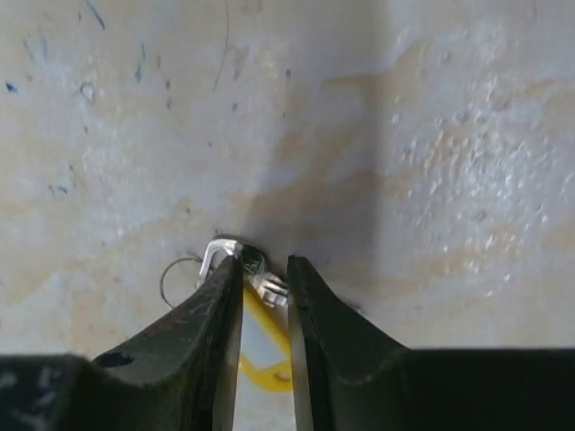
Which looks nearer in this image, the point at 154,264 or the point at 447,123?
the point at 447,123

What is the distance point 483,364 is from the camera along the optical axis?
35 mm

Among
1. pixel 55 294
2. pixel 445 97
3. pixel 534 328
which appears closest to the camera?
pixel 445 97

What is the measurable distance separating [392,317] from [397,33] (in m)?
0.085

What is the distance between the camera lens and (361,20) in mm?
122

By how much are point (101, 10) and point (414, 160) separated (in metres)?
0.096

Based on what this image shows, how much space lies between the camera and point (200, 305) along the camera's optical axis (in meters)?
0.100

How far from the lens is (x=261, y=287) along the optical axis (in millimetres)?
156

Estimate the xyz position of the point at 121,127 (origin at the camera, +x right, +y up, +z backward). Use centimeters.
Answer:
(-5.0, 2.6, -14.4)

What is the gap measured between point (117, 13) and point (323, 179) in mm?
74

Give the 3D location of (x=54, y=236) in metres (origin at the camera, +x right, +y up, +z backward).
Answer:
(-0.079, -0.007, -0.164)

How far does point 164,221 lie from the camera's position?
0.155m

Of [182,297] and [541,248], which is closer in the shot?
[541,248]

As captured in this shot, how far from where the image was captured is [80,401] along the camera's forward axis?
0.104 ft

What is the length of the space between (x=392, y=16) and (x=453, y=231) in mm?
61

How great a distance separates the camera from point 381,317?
0.509 feet

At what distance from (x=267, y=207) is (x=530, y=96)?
0.077 metres

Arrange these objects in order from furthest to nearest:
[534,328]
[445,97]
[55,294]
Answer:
1. [55,294]
2. [534,328]
3. [445,97]

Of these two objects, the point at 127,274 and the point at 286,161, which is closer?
the point at 286,161

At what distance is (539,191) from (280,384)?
10.4cm

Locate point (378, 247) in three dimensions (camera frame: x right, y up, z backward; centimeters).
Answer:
(2.7, -0.9, -14.6)

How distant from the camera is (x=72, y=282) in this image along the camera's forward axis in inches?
6.73

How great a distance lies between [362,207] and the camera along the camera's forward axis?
0.142 m
